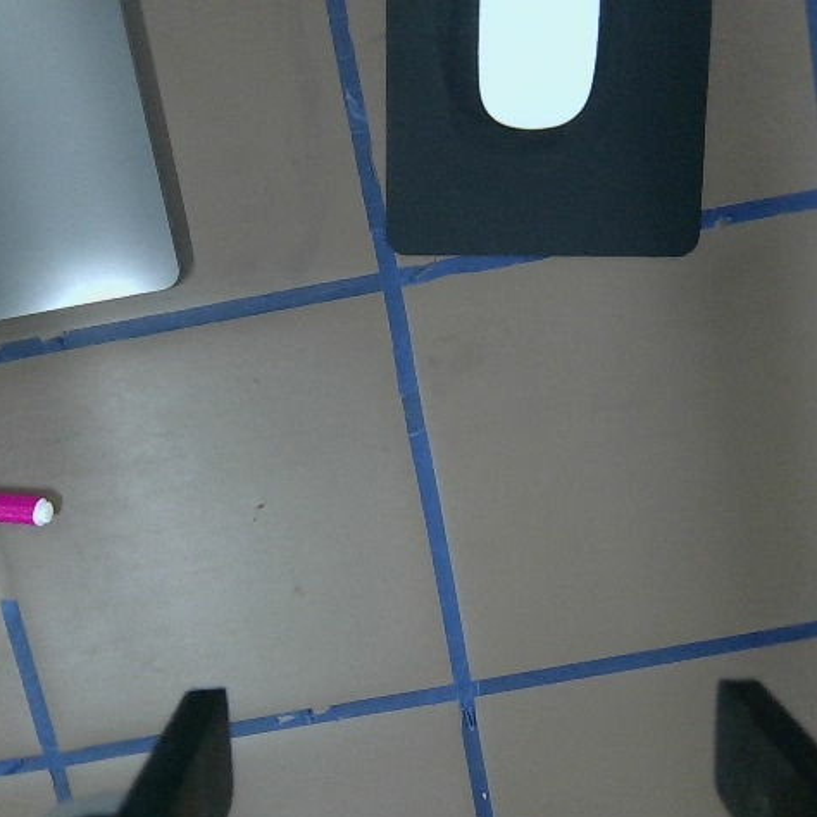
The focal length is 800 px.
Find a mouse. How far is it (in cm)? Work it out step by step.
Pixel: (542, 61)
Opposite edges: (478, 65), (595, 65)
Size in pixels = 595 - 478 = 117 px
True size ~ 5.8 cm
Distance from the camera = focal length * true size / size in pixels = 800 * 5.8 / 117 = 39.7 cm
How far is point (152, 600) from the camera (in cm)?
45.2
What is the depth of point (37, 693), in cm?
46.2
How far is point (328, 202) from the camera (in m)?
0.417
